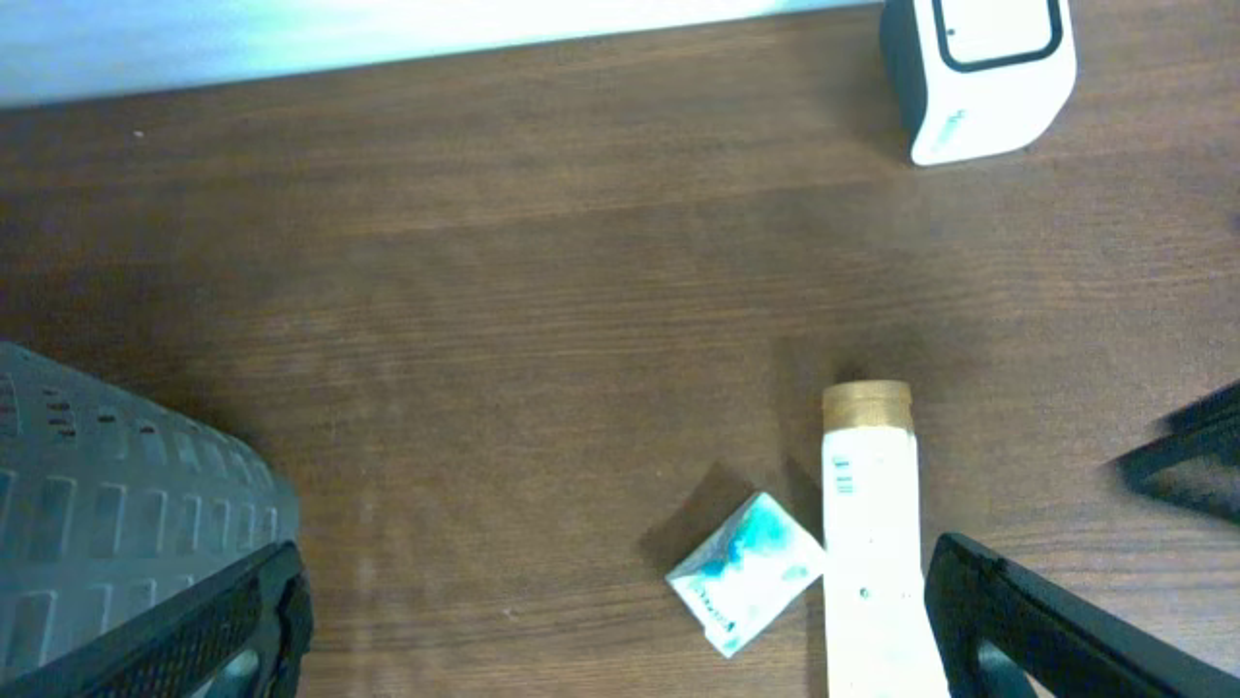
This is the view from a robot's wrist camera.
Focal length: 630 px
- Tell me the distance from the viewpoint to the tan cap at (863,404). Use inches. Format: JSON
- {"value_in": 14}
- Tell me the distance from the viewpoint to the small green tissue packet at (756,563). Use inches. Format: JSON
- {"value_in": 13}
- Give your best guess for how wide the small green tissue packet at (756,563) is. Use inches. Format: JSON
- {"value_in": 2}
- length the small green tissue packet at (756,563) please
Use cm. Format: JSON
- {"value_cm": 7}
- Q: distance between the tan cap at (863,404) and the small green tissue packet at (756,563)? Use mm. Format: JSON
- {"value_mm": 106}
